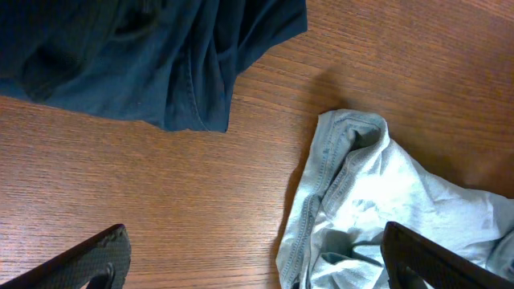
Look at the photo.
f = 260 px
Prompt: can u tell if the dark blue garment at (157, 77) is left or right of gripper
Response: left

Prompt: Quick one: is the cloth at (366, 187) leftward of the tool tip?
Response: no

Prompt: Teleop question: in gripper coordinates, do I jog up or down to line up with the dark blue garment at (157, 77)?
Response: up

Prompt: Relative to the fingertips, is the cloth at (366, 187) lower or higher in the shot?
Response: higher

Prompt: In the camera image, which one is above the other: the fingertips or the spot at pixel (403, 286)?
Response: the fingertips

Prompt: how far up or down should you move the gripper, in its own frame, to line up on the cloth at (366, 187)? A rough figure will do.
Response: 4cm down

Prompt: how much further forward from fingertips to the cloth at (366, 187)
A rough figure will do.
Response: about 8cm

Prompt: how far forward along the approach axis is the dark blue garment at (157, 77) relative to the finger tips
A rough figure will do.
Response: about 6cm

